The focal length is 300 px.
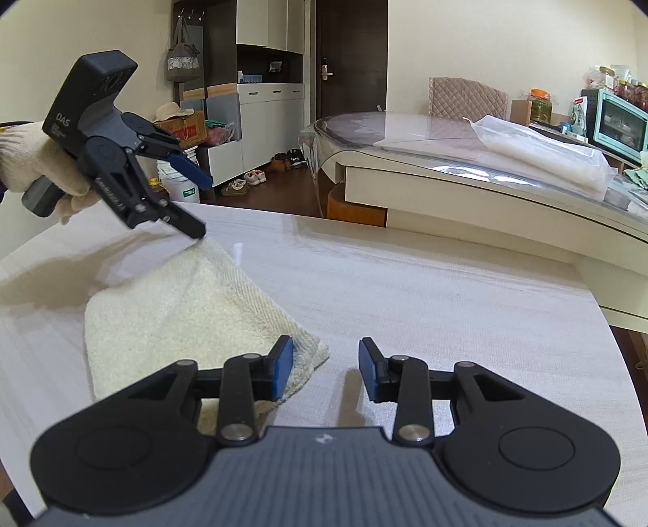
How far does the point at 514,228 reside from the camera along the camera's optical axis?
0.257 meters

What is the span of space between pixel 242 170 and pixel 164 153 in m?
2.278

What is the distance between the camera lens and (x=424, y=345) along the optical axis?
0.183 meters

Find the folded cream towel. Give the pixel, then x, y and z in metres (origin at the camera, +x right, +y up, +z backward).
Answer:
(170, 307), at (-0.103, -0.022, -0.180)

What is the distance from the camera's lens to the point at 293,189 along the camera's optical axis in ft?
7.771

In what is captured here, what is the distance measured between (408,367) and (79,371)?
0.209 metres

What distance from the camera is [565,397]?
0.132 metres

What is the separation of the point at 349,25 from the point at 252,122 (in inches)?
62.95

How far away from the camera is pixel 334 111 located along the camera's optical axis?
9.831ft

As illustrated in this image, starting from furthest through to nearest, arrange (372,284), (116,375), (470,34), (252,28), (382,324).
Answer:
(252,28), (470,34), (372,284), (382,324), (116,375)

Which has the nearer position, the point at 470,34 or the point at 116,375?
the point at 116,375

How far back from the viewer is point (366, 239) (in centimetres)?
30.5

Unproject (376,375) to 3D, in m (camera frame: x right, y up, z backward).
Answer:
(0.017, -0.034, -0.097)

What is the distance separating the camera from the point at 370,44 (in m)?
2.419

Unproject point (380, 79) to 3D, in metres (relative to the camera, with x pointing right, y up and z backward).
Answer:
(0.564, 2.007, -2.589)

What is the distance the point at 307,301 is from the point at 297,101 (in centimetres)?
315.8

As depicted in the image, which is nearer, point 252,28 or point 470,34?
point 470,34

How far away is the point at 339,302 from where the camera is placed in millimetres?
222
